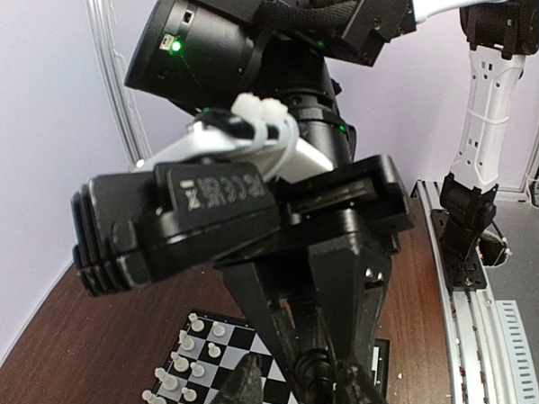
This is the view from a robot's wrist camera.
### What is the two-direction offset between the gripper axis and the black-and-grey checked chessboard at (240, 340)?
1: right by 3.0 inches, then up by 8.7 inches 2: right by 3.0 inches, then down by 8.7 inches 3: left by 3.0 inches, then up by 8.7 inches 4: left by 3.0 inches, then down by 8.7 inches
4

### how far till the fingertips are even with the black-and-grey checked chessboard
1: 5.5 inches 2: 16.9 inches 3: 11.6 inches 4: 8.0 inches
4

